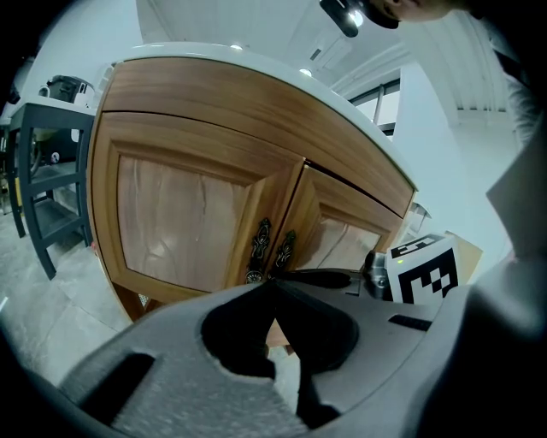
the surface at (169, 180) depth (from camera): 0.112 metres
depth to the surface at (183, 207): 0.125 metres
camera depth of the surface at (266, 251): 0.158 metres
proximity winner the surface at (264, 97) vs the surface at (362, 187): the surface at (264, 97)
